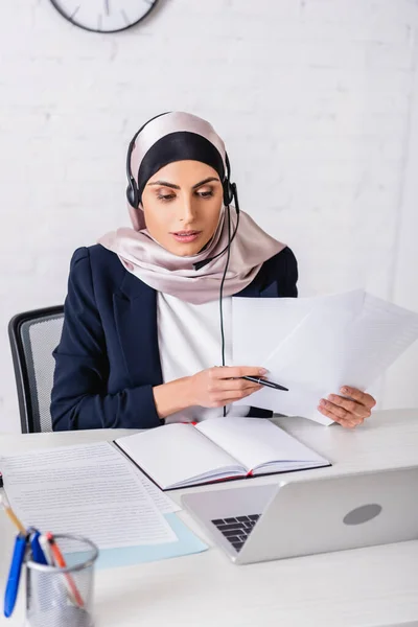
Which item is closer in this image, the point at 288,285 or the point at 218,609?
the point at 218,609

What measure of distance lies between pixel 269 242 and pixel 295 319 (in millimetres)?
468

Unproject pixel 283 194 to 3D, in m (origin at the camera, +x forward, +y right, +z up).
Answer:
(2.51, 0.25, 0.40)

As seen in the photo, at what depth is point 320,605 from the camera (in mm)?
789

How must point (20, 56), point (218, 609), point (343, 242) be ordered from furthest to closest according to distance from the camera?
point (343, 242) → point (20, 56) → point (218, 609)

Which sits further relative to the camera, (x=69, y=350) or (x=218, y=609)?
(x=69, y=350)

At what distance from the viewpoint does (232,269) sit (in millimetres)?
1566

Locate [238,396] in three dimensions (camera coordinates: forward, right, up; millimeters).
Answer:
(1263, 50, -140)

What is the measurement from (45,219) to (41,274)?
17cm

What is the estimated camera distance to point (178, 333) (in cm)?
153

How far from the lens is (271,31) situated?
2396 mm

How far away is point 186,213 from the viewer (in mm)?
1407

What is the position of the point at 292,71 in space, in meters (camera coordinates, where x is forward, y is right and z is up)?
(2.44, 0.27, 0.79)

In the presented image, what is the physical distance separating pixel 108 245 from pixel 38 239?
838 mm

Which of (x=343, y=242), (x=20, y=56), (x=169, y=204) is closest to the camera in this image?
(x=169, y=204)

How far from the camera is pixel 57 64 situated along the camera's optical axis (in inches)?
88.6

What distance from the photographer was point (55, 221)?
234cm

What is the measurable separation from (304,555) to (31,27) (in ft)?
6.09

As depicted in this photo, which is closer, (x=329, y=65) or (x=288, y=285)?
(x=288, y=285)

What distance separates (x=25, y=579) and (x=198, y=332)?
880 mm

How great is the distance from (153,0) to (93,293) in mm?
1179

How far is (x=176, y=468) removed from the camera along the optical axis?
44.1 inches

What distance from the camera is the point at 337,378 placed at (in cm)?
130
